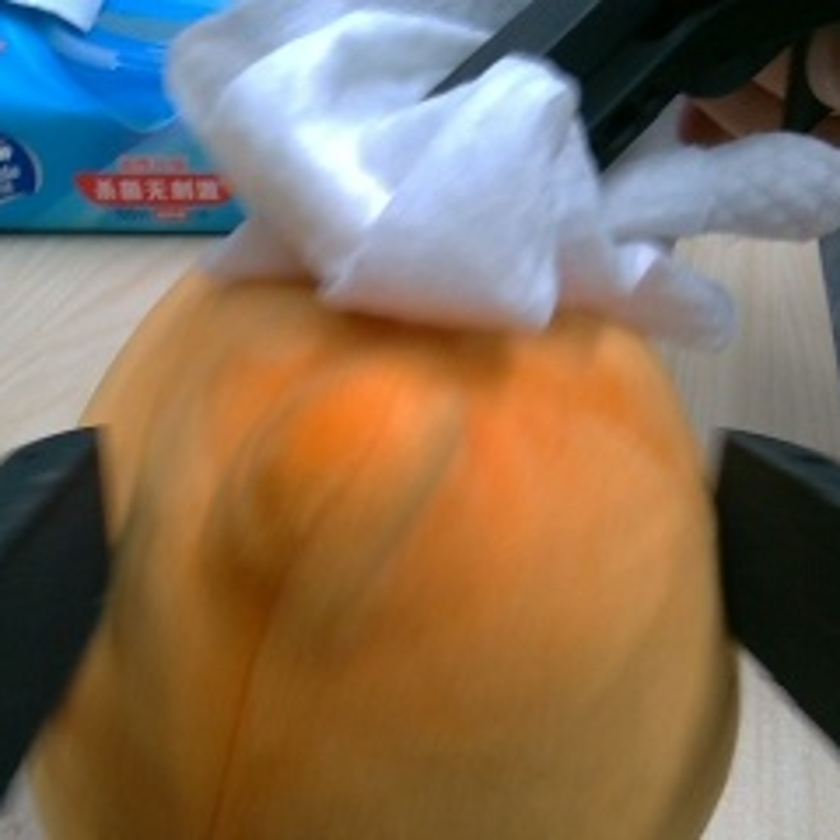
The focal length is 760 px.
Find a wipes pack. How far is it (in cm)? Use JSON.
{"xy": [47, 145], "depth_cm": 28.0}
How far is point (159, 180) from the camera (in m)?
0.286
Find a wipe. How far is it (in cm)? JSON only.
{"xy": [428, 201], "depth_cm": 7.2}
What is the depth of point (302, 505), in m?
0.079
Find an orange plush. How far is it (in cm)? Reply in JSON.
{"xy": [407, 656], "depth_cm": 7.5}
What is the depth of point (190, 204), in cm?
29.3
